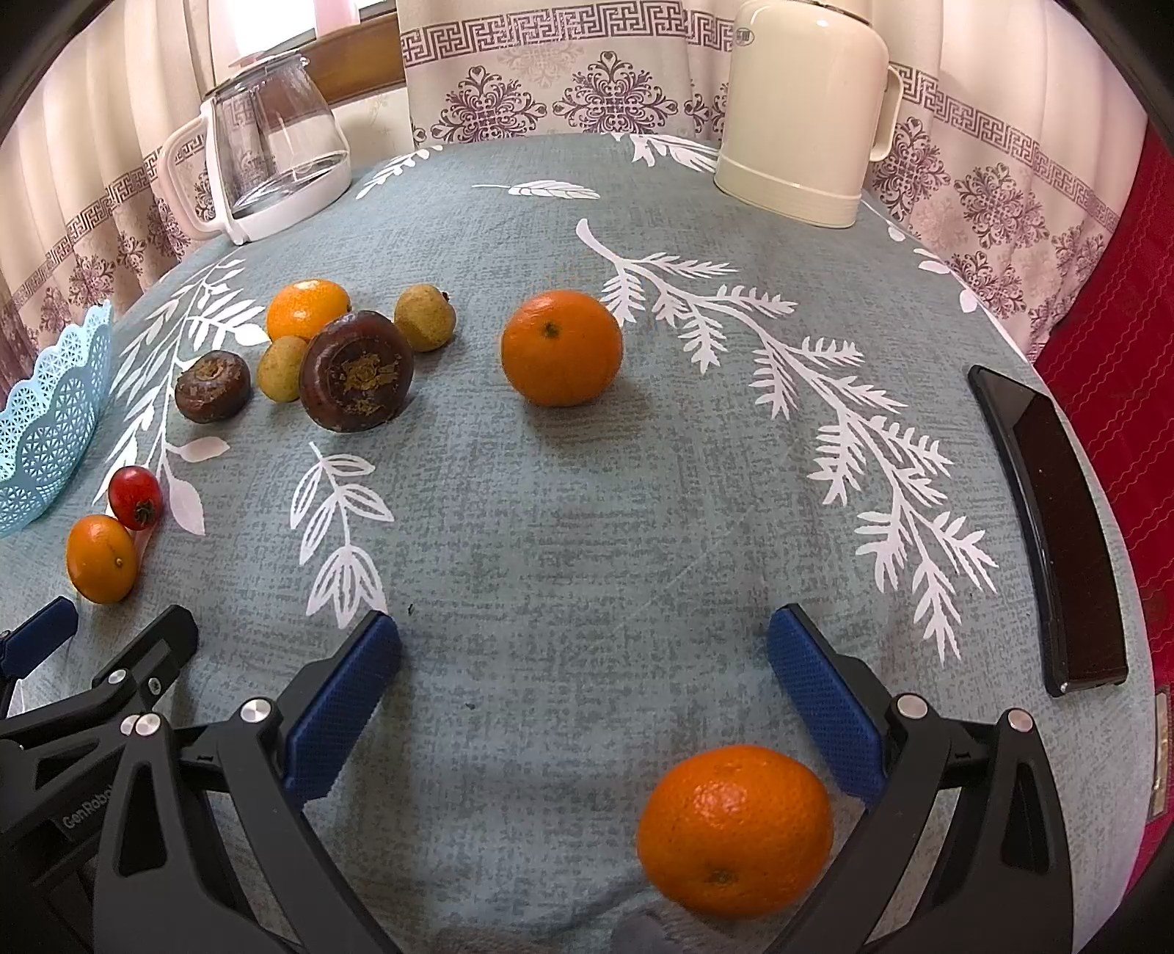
Tell me the x, y and z of the tangerine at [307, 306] as seen from the camera, in inches, with x right, y up, z forward. -> (-4.8, 3.1, 6.3)
